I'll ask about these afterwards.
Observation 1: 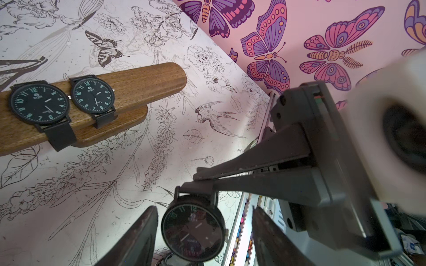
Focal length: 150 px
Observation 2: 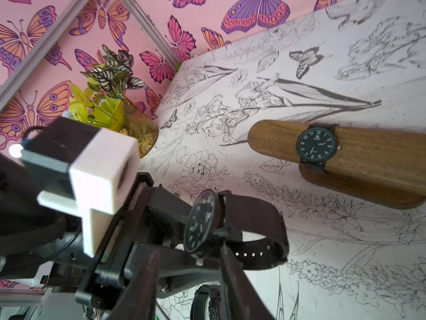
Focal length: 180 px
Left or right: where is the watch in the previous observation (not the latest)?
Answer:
left
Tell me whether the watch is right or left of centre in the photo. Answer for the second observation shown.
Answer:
right
